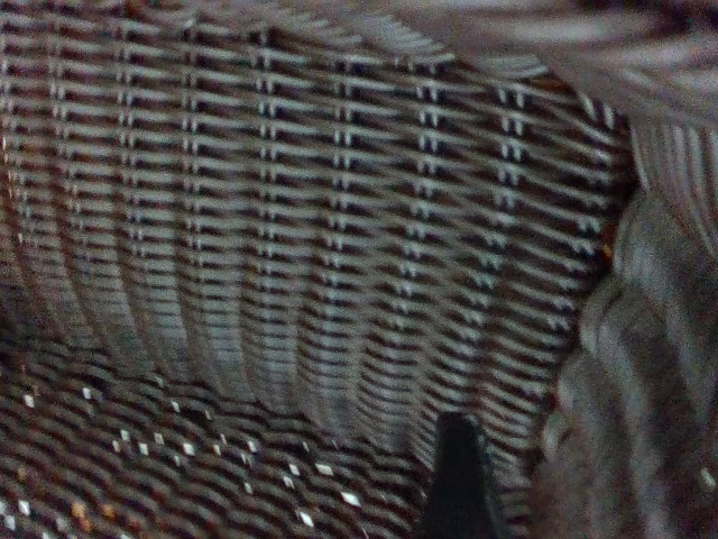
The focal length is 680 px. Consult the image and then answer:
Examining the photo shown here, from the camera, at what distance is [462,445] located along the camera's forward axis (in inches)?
4.41

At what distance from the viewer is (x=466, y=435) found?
0.116 m

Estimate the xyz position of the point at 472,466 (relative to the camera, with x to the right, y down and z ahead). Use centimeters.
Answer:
(1.8, 2.9, 10.5)

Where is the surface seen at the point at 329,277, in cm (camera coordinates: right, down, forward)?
(-0.9, 0.1, 26.8)

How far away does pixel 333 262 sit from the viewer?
0.264 metres

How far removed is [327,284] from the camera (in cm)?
27.0

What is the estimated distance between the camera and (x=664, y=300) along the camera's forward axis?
0.218 metres

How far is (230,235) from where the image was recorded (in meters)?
0.278

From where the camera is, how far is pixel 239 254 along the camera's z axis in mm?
281

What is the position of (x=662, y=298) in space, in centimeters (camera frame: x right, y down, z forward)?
(9.8, 0.7, 21.9)

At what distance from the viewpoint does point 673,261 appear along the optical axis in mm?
213

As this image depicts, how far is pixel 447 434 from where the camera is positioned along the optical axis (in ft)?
0.387
